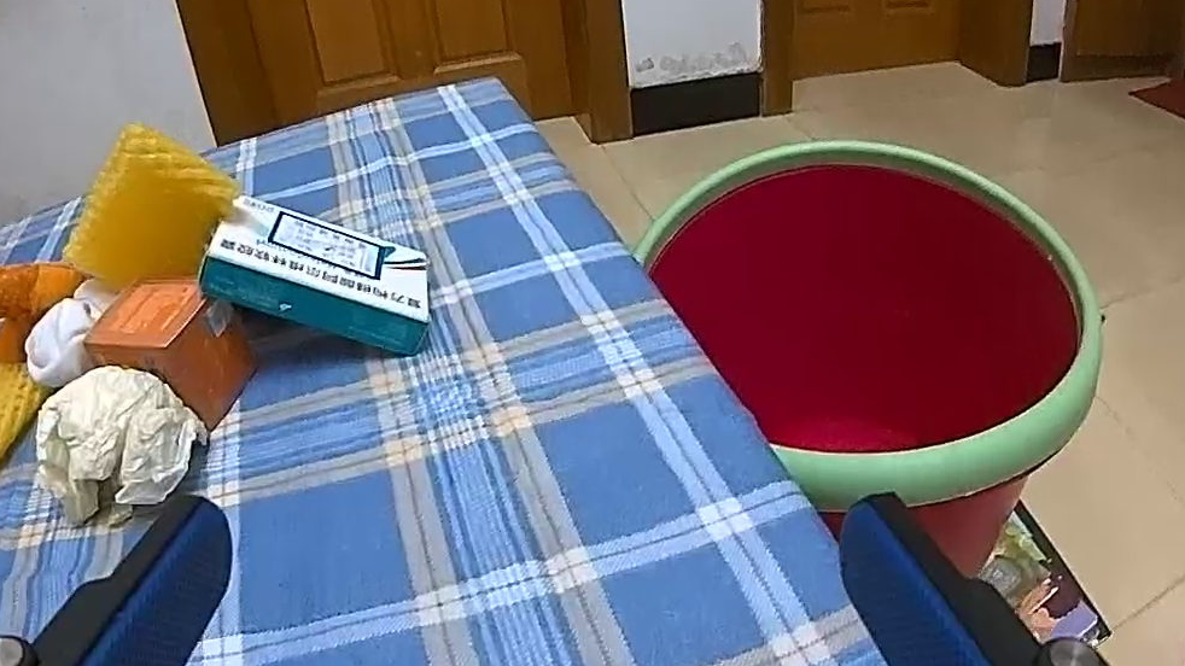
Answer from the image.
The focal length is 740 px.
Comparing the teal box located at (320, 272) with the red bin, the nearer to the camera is the teal box.
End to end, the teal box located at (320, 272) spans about eighty-nine millimetres.
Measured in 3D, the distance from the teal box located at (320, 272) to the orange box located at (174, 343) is sixty-two millimetres.
